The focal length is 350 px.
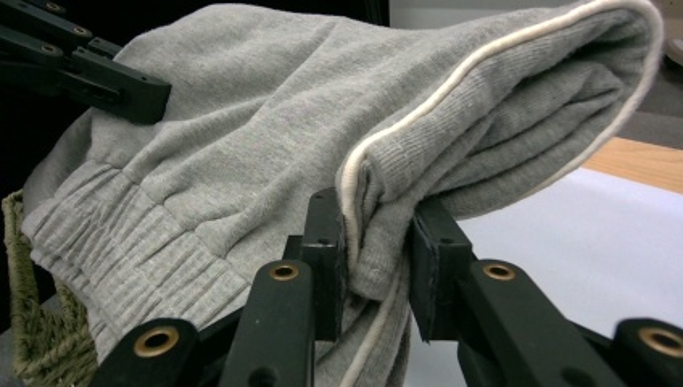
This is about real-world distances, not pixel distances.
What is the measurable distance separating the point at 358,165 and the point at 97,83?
142 millimetres

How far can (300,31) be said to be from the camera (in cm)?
16.2

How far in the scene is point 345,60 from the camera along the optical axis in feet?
0.421

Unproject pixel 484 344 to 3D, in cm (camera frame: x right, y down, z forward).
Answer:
(2.6, 2.7, 6.3)

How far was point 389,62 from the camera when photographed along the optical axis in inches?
4.46

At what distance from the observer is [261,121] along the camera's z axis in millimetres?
134

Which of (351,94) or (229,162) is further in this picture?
(229,162)

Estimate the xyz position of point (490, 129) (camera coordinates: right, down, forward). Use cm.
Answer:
(3.9, -1.7, 9.2)

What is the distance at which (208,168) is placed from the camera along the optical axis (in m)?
0.142

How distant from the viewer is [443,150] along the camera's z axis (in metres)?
0.088

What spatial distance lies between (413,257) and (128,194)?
0.444 ft

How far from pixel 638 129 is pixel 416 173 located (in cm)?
161.6

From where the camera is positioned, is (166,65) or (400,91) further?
(166,65)

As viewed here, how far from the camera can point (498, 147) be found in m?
0.095

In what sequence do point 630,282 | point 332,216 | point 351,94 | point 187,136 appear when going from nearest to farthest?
point 332,216
point 351,94
point 187,136
point 630,282

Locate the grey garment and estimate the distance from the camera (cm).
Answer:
(266, 137), 12.9 cm

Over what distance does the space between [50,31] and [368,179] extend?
0.182 metres

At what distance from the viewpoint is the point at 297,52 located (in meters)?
0.152
